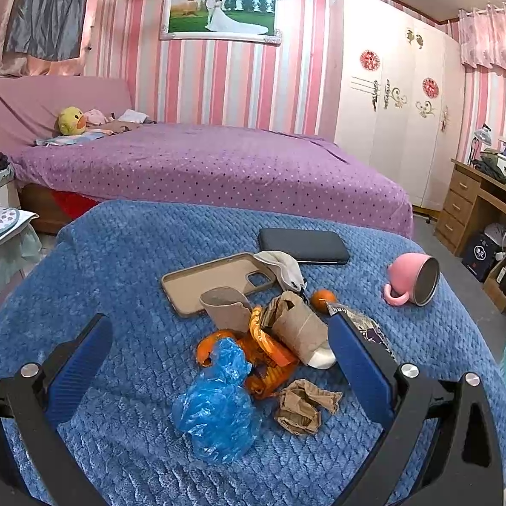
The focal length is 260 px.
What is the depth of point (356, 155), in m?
2.128
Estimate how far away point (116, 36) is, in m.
2.109
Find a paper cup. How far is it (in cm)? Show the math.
Position in the image: (225, 308)
Opposite edges: (221, 329), (228, 286)
Apparent size = √((228 - 221)² + (329 - 286)²) = 44 px
Real size ≈ 4.6 cm
Distance from the camera = focal length × real size / apparent size = 260 × 4.6 / 44 = 27.2 cm
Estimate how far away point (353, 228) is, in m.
0.502
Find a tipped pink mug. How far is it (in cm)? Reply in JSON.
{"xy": [413, 280], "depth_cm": 30.1}
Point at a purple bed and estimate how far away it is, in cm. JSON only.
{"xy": [210, 172], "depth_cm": 102.7}
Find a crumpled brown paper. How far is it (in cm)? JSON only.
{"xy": [304, 401], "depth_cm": 18.6}
